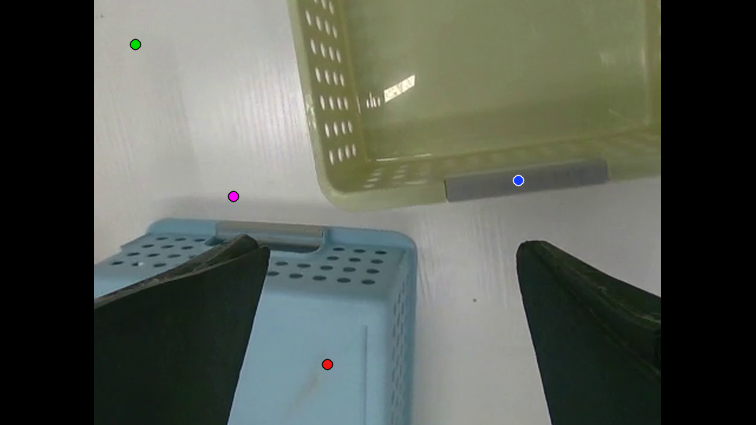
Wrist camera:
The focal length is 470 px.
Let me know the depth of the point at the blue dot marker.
~23.3cm.

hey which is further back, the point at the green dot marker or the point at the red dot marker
The point at the green dot marker.

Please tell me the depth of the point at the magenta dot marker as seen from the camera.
~34.5cm.

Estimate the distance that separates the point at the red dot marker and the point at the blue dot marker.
~14.7cm.

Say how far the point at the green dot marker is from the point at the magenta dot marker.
~12.9cm.

